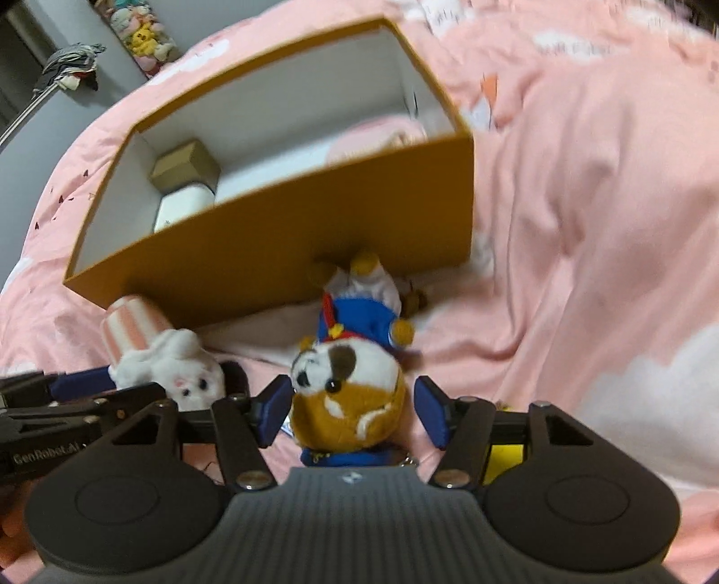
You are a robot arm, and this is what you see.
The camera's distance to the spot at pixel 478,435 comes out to 0.075m.
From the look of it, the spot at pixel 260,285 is 0.231m from the camera.
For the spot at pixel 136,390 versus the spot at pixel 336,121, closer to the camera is the spot at pixel 136,390.
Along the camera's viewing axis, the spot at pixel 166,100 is 0.448m out.
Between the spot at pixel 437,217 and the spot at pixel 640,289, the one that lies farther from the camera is the spot at pixel 437,217.
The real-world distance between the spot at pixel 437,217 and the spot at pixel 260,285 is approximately 0.127m.
